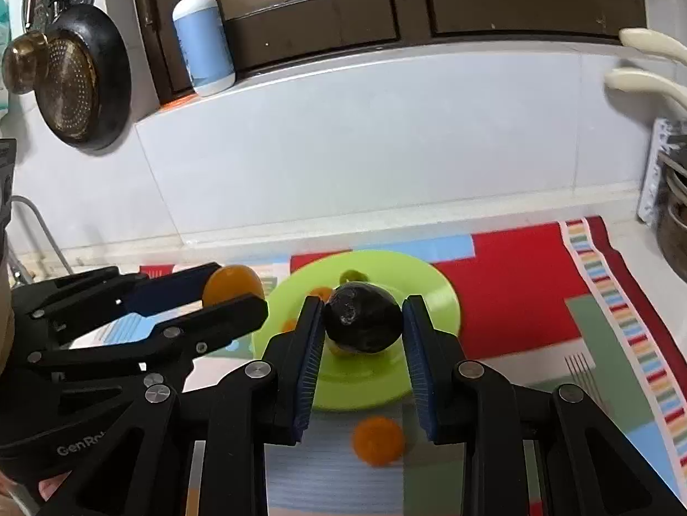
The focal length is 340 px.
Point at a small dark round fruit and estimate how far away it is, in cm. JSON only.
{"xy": [362, 318], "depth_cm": 10.6}
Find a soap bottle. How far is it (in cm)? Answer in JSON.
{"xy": [203, 47], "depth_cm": 33.7}
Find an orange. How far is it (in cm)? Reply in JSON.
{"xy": [377, 438], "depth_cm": 20.7}
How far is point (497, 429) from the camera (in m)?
0.054
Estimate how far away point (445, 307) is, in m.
0.326
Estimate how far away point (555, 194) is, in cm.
40.3
